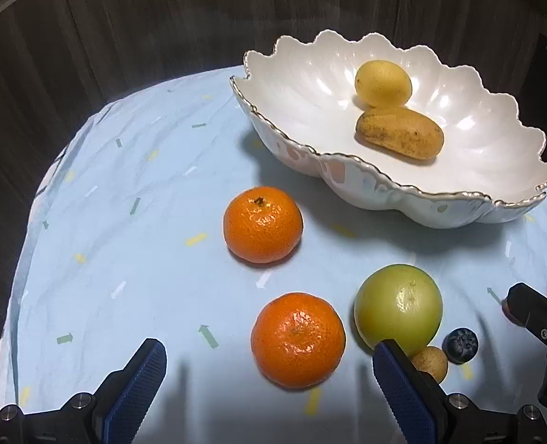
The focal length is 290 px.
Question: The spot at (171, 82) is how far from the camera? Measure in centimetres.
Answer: About 36.2 centimetres.

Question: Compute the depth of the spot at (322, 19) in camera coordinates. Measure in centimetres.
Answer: About 44.2 centimetres.

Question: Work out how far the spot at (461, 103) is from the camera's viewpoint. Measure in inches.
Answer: About 10.3 inches.

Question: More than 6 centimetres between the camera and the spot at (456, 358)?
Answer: Yep.

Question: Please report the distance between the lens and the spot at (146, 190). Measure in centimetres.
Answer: About 22.2 centimetres.

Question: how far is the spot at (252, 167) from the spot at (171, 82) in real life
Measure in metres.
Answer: About 0.239 metres.

